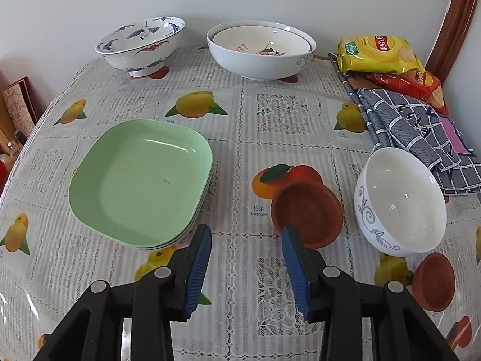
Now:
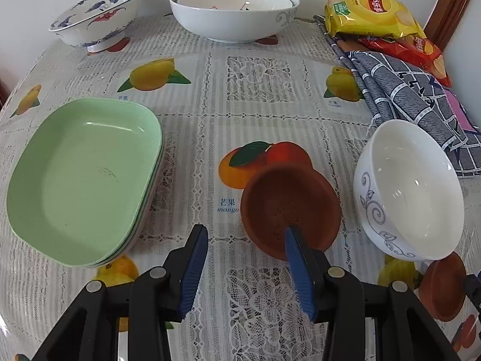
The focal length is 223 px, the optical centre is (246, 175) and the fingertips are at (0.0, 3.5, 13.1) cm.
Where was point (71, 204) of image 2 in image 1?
[130, 203]
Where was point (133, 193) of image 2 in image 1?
[188, 198]
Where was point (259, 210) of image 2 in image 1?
[282, 215]
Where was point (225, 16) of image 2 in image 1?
[255, 59]
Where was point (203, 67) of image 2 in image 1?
[237, 101]
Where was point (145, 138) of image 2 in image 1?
[197, 157]
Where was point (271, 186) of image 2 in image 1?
[291, 197]
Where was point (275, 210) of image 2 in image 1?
[294, 215]
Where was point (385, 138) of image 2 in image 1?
[378, 161]
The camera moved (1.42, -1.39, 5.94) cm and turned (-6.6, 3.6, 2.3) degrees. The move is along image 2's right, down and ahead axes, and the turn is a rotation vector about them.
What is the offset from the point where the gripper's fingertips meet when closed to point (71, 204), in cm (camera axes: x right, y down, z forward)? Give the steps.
Match in image 1: (130, 203)
Lens distortion: too large to triangulate
Depth by eye ≈ 14.3 cm
Right of the camera ≈ -14.7 cm
Down from the camera ≈ 2.5 cm
From the fingertips = (right, down, depth) − fingertips = (-14.7, 2.5, 14.3) − (0.0, 3.5, 13.1) = (-14.7, -1.0, 1.2) cm
Would the fingertips close on that exact spot? no
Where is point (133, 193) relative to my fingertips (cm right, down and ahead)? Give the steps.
Match in image 1: (188, 198)
Lens distortion: too large to triangulate
Depth by eye ≈ 15.8 cm
Right of the camera ≈ -8.8 cm
Down from the camera ≈ 1.4 cm
From the fingertips = (right, down, depth) − fingertips = (-8.8, 1.4, 15.8) − (0.0, 3.5, 13.1) = (-8.8, -2.1, 2.7) cm
Would the fingertips close on that exact spot? no
